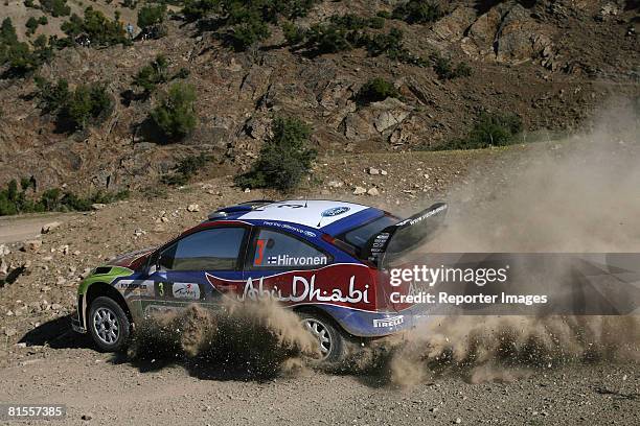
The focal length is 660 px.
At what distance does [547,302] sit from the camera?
5.82 meters

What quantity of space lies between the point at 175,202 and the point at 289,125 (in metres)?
4.05

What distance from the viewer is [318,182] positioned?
13.4 m

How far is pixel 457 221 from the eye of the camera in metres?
7.94

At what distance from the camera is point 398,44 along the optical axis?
2941 centimetres

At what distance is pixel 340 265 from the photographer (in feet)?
19.9

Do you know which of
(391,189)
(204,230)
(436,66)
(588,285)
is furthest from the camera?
(436,66)

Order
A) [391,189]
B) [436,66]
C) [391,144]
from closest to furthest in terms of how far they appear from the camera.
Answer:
[391,189]
[391,144]
[436,66]

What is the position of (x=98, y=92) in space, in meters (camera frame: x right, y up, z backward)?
(-9.76, 5.33, -29.23)

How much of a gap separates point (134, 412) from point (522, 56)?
27.4m

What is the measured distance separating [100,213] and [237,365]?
6783mm

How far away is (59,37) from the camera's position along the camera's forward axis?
200 feet

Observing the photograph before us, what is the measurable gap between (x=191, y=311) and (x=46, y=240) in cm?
619

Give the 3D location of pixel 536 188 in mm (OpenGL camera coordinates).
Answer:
(3430, 388, -10477)

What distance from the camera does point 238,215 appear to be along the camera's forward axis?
6.99 meters

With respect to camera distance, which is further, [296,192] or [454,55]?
[454,55]

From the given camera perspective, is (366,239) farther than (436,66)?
No

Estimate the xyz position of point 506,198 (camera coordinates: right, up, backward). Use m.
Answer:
(3.00, 0.23, -10.66)

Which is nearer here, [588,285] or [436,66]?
[588,285]

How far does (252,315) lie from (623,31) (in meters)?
28.2

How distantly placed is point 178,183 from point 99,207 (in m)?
9.03

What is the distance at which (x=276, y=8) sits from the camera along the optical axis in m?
33.0

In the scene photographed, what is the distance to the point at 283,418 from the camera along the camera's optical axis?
18.0 ft
